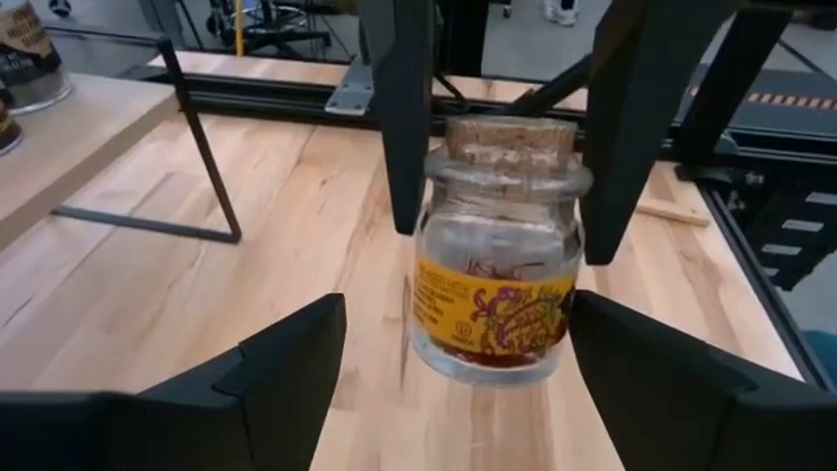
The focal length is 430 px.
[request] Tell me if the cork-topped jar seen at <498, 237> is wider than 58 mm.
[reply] Nope.
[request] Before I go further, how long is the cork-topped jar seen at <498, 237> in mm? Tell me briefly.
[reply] 60 mm, roughly.
